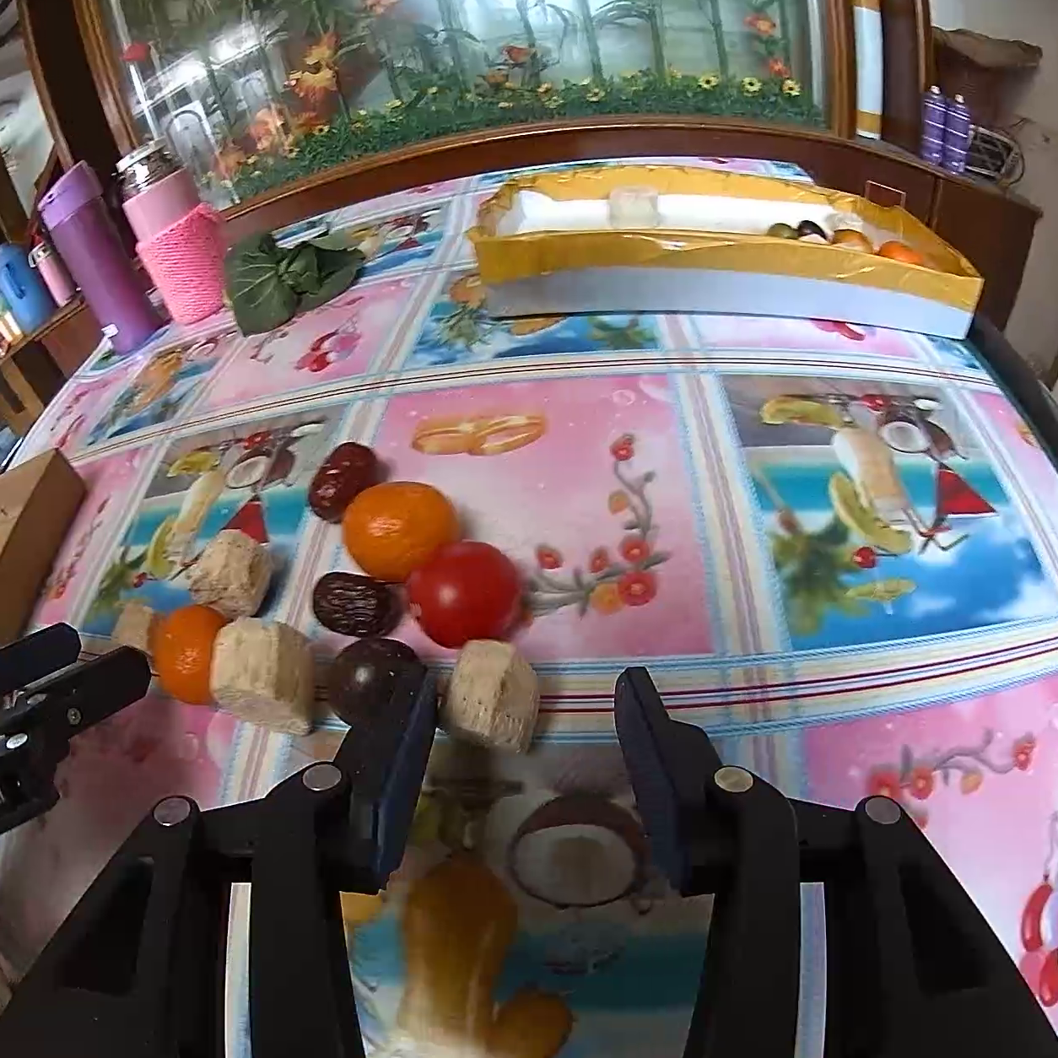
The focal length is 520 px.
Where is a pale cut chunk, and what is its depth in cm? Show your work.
Location: (490, 704)
Opposite edges: (480, 743), (510, 644)
Apparent size = sqrt((510 - 480)**2 + (743 - 644)**2) = 103 px
True size ~ 2.5 cm
Depth = focal length * true size / apparent size = 520 * 2.5 / 103 = 12.6 cm
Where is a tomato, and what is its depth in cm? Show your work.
Location: (465, 595)
Opposite edges: (409, 603), (525, 583)
Apparent size = sqrt((525 - 409)**2 + (603 - 583)**2) = 118 px
True size ~ 3.2 cm
Depth = focal length * true size / apparent size = 520 * 3.2 / 118 = 14.1 cm
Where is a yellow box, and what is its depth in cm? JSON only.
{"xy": [699, 253], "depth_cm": 20.4}
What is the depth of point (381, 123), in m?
0.913
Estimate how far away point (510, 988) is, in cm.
8.8
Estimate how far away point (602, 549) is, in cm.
16.1
